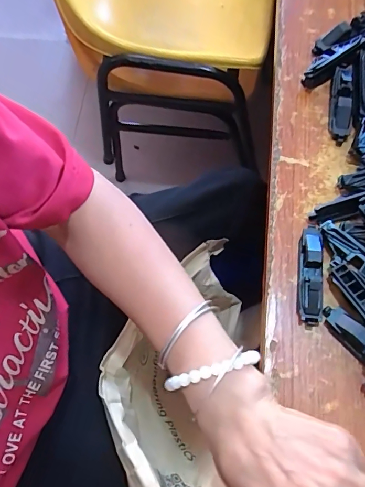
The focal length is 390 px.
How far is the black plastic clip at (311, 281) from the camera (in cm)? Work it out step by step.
Edge pixels: (311, 226), (310, 326)
Physical size ~ 7.8 cm
Size in the image = sqrt((311 - 310)**2 + (326 - 226)**2) = 100 px
Distance from the camera = focal length * physical size / size in the image = 390 * 7.8 / 100 = 30.4 cm
